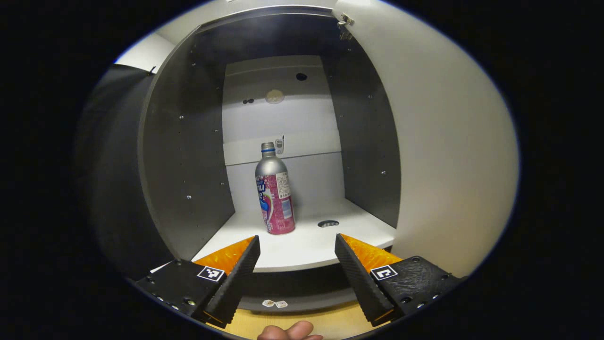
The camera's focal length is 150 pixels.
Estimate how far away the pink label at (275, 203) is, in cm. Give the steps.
True size ≈ 5.7 cm
Edges: (260, 206), (291, 201)
Apparent size = √((291 - 260)² + (206 - 201)²) = 31 px
Distance = focal length · true size / apparent size = 150 · 5.7 / 31 = 27.6 cm
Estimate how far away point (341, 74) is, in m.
0.30
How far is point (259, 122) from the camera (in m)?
0.41
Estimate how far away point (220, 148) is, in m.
0.38
